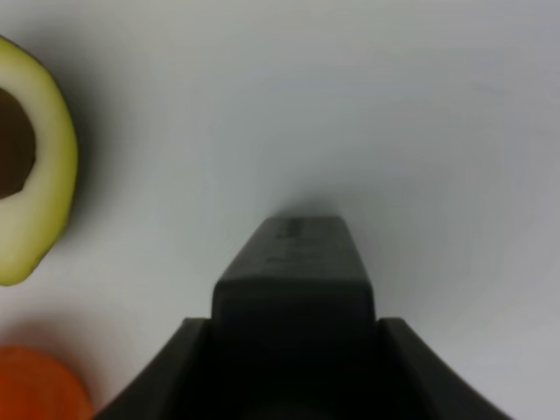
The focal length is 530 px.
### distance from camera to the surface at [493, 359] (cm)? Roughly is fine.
11 cm.

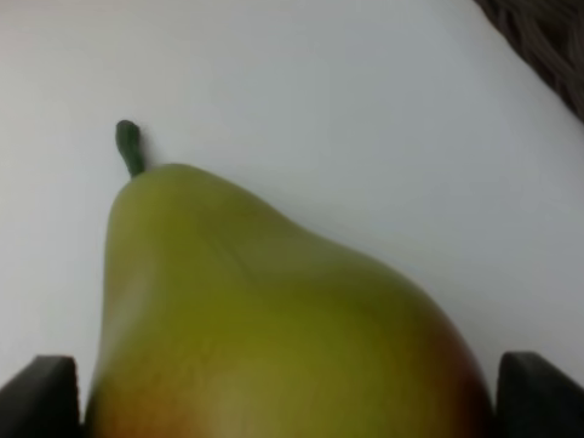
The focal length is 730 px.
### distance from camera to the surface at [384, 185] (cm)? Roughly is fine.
18 cm.

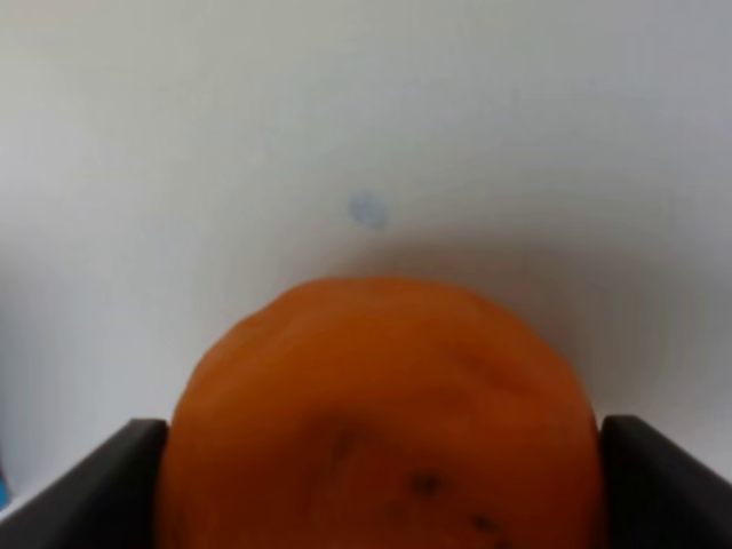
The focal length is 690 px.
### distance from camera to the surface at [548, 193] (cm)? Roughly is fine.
13 cm.

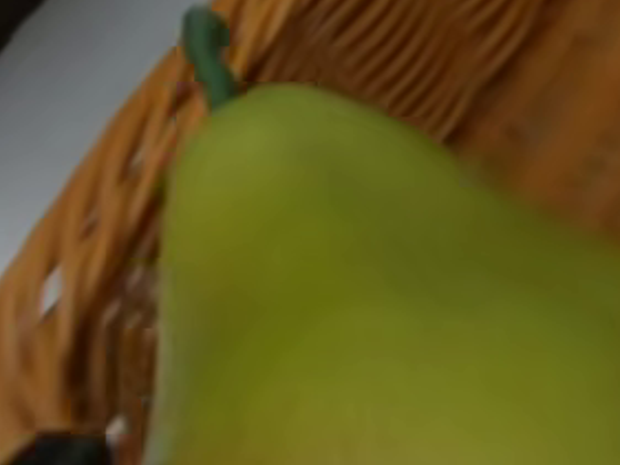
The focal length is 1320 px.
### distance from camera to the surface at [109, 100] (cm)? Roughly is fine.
29 cm.

